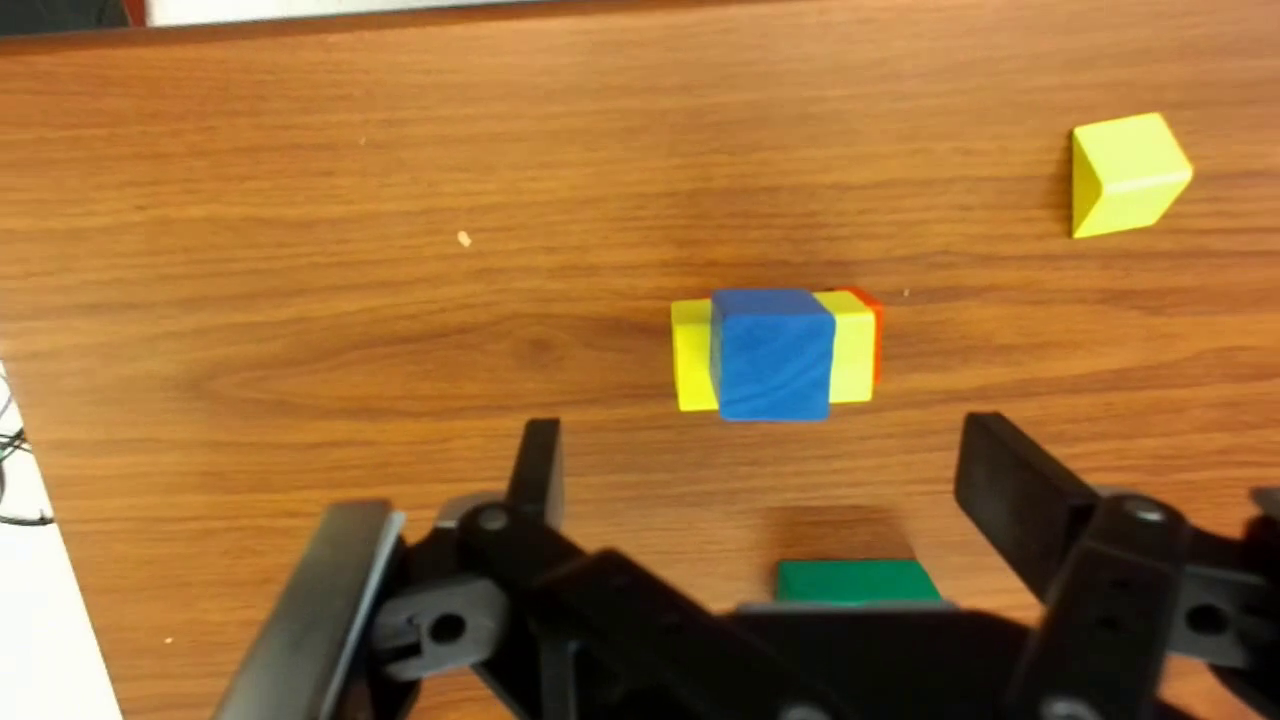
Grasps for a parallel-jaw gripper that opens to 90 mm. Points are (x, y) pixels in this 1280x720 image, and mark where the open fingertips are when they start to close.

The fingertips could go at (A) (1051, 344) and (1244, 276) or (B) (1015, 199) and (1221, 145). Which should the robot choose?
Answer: B

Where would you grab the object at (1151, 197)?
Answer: [[1036, 192], [1195, 169]]

